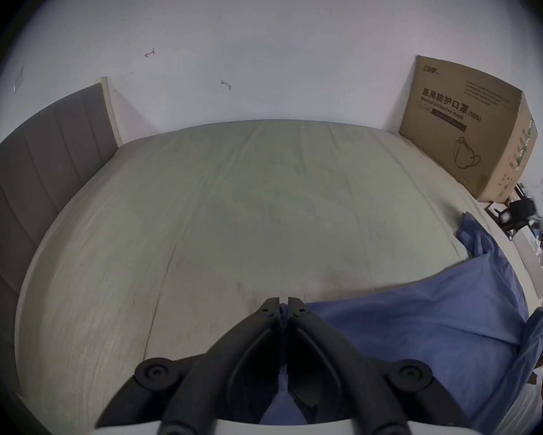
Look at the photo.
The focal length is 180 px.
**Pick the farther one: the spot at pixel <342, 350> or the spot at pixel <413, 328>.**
the spot at pixel <413, 328>

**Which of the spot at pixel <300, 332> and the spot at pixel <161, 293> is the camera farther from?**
the spot at pixel <161, 293>

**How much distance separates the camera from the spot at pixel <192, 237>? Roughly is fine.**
~26 cm

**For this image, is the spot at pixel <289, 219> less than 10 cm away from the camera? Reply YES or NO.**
NO

